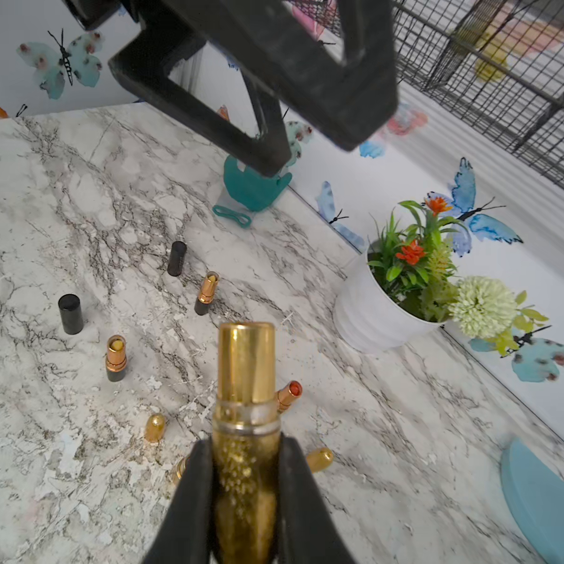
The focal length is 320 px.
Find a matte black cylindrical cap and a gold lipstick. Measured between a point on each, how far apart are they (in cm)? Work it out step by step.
Matte black cylindrical cap: pixel (70, 304), depth ≈ 31.6 cm
Gold lipstick: pixel (246, 414), depth ≈ 7.9 cm
Offset in the image plane ≈ 16.9 cm
Depth offset = 31.6 - 7.9 = 23.7 cm
Total distance = sqrt(offset in the image plane^2 + depth offset^2) = sqrt(16.9^2 + 23.7^2) = 29.1 cm
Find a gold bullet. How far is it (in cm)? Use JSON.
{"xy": [155, 427], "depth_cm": 29.1}
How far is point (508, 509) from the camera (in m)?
0.389
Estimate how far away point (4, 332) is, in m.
0.323
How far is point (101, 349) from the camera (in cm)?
34.4
